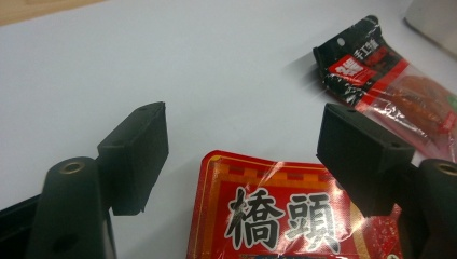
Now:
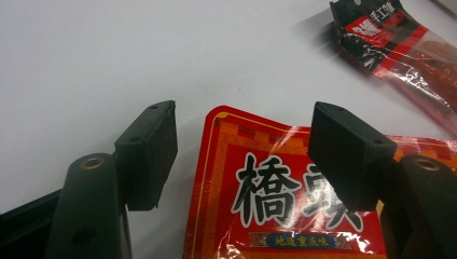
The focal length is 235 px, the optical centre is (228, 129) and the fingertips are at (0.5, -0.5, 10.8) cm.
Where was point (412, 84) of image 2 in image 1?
[390, 117]
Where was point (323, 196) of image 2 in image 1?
[304, 223]
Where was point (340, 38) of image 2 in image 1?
[323, 78]
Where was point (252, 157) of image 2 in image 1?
[242, 190]
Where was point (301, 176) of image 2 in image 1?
[284, 205]
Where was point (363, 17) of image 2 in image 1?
[347, 56]
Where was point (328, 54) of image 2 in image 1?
[315, 91]
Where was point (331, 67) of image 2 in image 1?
[318, 103]
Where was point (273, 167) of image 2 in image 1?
[260, 198]
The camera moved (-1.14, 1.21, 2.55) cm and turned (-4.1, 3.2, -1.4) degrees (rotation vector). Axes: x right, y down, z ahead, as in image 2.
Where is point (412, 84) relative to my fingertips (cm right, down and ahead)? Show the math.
Match in image 1: (390, 117)
Lens distortion: small
Corrected for the turn = (390, 117) rotated by (4.1, -3.2, 1.4) degrees = (373, 104)
Parallax in x = 373 − 412 = -39 px
Pixels from centre = 373 − 228 = 145 px
Depth = (focal length × move right − pixels from centre × move ahead) ÷ parallax = (235 × (-1.14) − 145 × 2.55) ÷ (-39) = (-267.9 − 369.75) ÷ (-39) = -637.65 ÷ (-39) = 16.3 cm
Right of the camera ≈ 12.9 cm
Down from the camera ≈ -3.2 cm
From the fingertips = (right, down, depth) − fingertips = (12.9, -3.2, 16.3) − (0.5, -0.5, 10.8) = (12.4, -2.7, 5.5) cm
Between the fingers? no
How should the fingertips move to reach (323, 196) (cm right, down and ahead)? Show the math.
Match in image 1: (304, 223)
Lens distortion: small
Corrected for the turn = (304, 223) rotated by (4.1, -3.2, 1.4) degrees = (286, 204)
Parallax in x = 286 − 323 = -37 px
Pixels from centre = 286 − 228 = 58 px
Depth = (focal length × move right − pixels from centre × move ahead) ÷ parallax = (235 × (-1.14) − 58 × 2.55) ÷ (-37) = (-267.9 − 147.9) ÷ (-37) = -415.8 ÷ (-37) = 11.2 cm
Right of the camera = (x − centre x) × depth ÷ focal length = (323 − 228) × 11.2 ÷ 235 = 4.5 cm
Down from the camera = (y − centre y) × depth ÷ focal length = (196 − 129) × 11.2 ÷ 235 = 3.2 cm
From the fingertips = (right, down, depth) − fingertips = (4.5, 3.2, 11.2) − (0.5, -0.5, 10.8) = (4.0, 3.7, 0.4) cm
Between the fingers? no
